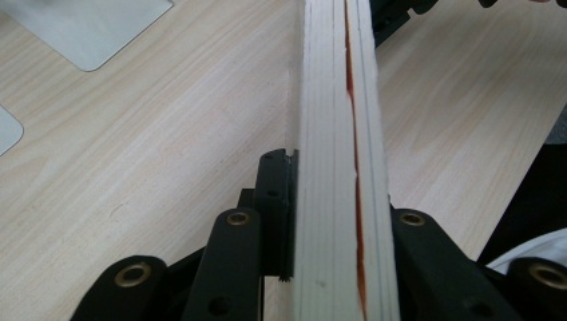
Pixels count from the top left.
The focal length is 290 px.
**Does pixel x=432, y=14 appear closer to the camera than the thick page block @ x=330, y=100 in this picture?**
no

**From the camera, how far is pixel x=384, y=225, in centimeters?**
Estimated at 6.8 cm.

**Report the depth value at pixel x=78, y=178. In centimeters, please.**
17.8 cm or so.

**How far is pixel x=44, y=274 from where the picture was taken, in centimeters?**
It's roughly 15.9 cm from the lens.

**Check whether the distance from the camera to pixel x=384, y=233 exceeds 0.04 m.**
yes

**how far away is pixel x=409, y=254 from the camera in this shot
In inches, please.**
It's about 2.5 in away.

